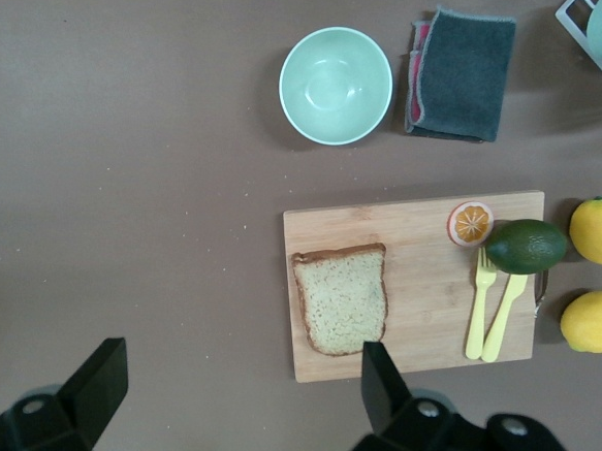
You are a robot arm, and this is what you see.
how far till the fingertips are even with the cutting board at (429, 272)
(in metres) 0.34 m
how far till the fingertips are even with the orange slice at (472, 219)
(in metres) 0.33 m
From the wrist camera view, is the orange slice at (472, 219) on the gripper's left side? No
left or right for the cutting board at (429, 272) Right
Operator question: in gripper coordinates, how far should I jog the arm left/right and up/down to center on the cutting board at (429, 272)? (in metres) 0.21 m right, 0.07 m down
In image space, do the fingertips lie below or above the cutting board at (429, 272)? Below
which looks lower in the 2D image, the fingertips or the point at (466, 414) The point at (466, 414)
